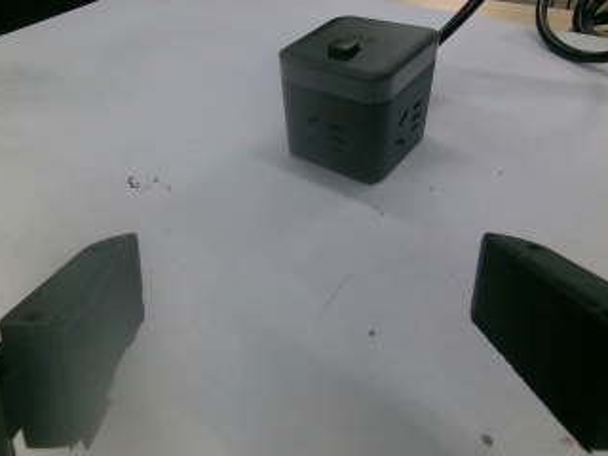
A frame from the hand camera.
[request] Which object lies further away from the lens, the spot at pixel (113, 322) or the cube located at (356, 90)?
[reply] The cube located at (356, 90).
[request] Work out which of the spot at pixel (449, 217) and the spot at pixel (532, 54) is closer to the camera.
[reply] The spot at pixel (449, 217).
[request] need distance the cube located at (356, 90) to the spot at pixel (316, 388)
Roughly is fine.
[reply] 5in.
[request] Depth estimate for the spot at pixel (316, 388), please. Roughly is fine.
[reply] 5in.
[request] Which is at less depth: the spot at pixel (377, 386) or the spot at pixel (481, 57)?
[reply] The spot at pixel (377, 386).
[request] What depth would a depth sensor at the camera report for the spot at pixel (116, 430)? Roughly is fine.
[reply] 5in.
